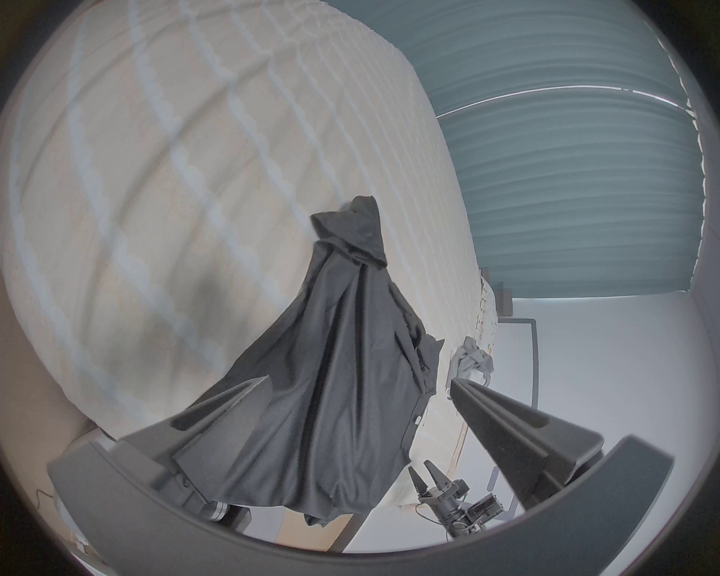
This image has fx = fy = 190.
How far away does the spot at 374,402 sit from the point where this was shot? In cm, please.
27 centimeters.
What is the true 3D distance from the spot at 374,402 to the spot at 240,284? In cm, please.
25 centimeters.
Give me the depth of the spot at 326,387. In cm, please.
19 centimeters.
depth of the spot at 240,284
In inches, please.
6 inches.
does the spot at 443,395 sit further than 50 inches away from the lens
No.
